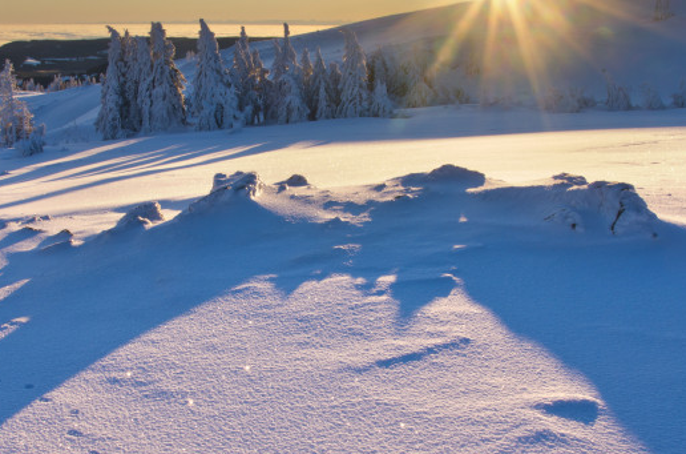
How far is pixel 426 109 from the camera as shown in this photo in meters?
28.6

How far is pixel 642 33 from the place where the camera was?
117ft

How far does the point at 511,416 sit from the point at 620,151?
10.5 meters

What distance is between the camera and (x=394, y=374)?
3033mm

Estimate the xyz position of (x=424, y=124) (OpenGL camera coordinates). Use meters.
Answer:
(2.83, 3.59, -22.33)

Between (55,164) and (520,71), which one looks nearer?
(55,164)

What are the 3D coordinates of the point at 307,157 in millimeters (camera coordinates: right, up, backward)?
(-849, 1577, -14290)

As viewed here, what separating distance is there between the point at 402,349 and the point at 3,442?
77.4 inches

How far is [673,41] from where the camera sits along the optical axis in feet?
112

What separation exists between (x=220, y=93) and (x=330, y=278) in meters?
23.4

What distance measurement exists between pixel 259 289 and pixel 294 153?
11.6 m

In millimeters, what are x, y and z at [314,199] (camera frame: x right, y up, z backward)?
(-300, 272, -6166)

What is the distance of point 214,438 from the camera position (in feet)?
8.33

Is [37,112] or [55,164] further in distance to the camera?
[37,112]

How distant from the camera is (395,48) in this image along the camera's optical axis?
1445 inches

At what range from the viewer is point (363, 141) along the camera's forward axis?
17.9 meters

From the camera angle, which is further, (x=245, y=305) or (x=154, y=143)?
(x=154, y=143)

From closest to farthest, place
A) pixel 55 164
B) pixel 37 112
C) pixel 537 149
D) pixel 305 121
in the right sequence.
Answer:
pixel 537 149
pixel 55 164
pixel 305 121
pixel 37 112

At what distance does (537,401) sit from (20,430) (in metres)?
2.32

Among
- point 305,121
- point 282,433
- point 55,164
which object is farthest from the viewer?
point 305,121

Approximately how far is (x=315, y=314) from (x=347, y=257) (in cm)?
109

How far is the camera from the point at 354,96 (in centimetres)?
2758

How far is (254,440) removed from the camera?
252 centimetres
